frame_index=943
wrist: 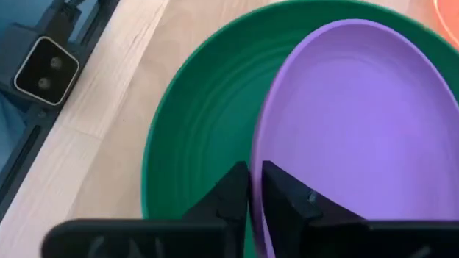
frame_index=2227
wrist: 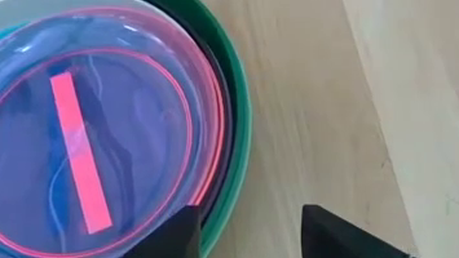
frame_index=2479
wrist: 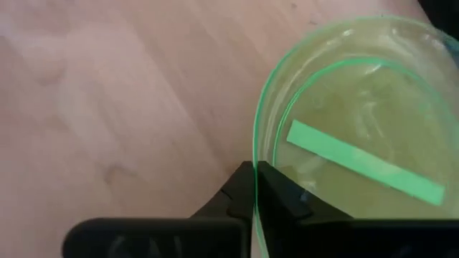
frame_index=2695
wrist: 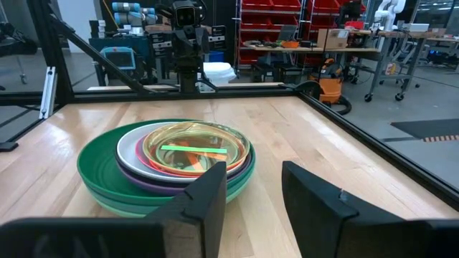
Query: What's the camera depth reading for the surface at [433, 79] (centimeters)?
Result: 358.6 cm.
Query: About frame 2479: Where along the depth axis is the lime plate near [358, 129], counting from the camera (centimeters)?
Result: Roughly 12.2 cm.
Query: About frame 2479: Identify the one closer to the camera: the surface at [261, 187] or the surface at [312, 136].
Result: Looks like the surface at [261, 187].
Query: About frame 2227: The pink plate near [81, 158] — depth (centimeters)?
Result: I'd say 22.0 cm.
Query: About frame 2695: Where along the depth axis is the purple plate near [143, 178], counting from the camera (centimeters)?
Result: Approximately 24.4 cm.
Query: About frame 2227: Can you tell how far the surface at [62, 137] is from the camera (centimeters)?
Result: That's 22.6 cm.
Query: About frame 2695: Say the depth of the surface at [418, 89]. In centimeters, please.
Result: Depth: 322.9 cm.
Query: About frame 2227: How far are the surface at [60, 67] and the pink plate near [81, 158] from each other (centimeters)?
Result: They're about 5.8 cm apart.
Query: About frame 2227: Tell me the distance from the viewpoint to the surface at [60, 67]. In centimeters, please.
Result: Around 24.0 cm.
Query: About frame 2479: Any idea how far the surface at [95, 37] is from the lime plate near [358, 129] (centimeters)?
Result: Estimated: 13.3 cm.
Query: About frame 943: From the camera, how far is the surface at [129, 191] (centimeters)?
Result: Close to 19.1 cm.
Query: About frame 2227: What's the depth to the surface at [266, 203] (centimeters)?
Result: The camera is 23.2 cm from the surface at [266, 203].
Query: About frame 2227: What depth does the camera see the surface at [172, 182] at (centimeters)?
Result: The depth is 20.3 cm.
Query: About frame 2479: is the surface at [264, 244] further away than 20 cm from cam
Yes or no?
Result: no
